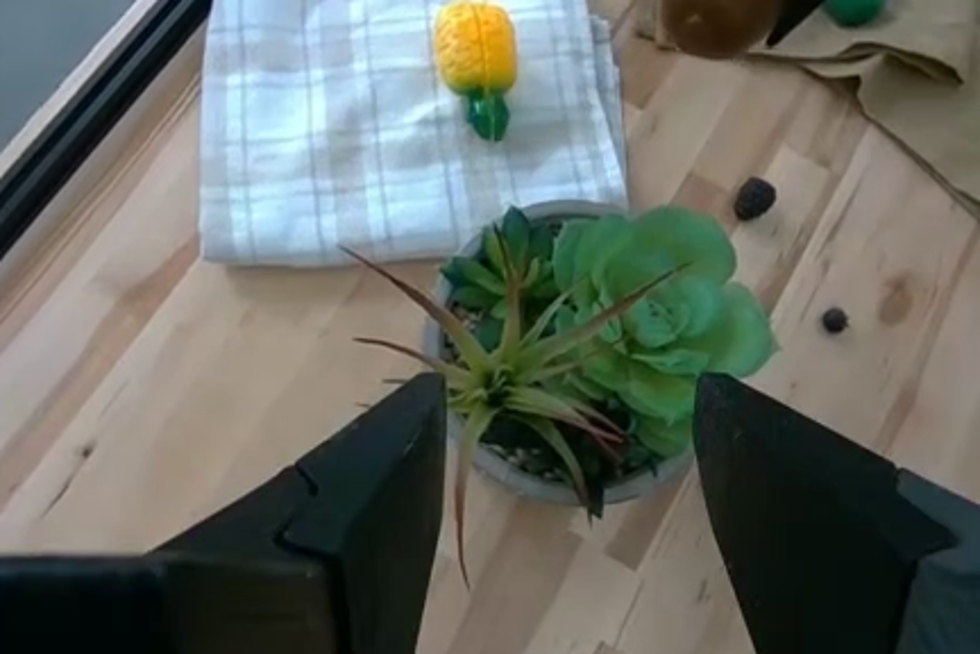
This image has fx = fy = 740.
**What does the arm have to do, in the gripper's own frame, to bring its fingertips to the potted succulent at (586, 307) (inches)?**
Right by 0.6 inches, then down by 1.9 inches, then forward by 6.5 inches.

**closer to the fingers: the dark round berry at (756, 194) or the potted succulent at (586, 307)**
The potted succulent.

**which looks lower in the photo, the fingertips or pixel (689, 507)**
Pixel (689, 507).

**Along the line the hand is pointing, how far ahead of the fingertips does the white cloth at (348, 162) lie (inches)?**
Around 13.2 inches.

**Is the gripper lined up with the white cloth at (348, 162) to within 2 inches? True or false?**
False.

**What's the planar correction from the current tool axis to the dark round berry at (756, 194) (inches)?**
Right by 5.3 inches, then down by 1.8 inches.

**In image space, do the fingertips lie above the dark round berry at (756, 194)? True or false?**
False.

